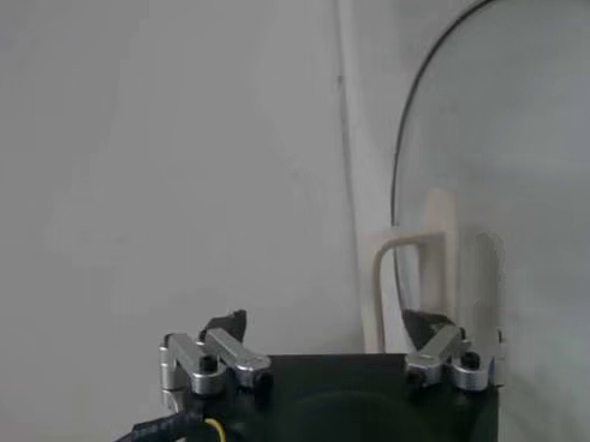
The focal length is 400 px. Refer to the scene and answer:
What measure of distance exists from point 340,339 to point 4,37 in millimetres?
526

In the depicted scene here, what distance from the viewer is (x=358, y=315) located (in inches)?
21.07

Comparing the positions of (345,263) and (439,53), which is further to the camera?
(345,263)

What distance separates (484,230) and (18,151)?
1.590 ft

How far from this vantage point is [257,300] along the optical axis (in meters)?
0.516

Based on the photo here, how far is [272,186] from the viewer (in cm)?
48.6

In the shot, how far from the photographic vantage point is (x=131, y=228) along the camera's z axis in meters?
0.479

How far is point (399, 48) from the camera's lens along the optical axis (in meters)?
0.288

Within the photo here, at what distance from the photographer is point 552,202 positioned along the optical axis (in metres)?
0.153

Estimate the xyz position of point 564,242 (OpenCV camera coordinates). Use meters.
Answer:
(0.105, 0.008, 0.150)

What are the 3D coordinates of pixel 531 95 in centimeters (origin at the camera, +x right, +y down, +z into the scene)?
(9.7, -5.1, 15.8)

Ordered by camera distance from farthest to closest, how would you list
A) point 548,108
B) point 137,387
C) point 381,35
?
point 137,387 > point 381,35 > point 548,108

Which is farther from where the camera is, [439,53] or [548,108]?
[439,53]

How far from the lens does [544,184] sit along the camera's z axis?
0.514ft

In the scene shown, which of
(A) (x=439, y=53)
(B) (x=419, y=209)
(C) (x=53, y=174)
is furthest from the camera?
(C) (x=53, y=174)

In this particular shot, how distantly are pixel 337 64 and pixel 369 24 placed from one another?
11.9 cm

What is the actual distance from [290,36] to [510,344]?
39.2 centimetres

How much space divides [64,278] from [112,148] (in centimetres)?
17.0

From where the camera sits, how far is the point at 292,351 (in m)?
0.536

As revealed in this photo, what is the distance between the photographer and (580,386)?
5.87 inches

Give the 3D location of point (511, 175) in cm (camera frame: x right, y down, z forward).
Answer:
(9.9, -2.1, 17.7)

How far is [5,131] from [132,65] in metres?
0.159

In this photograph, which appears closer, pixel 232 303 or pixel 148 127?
pixel 148 127
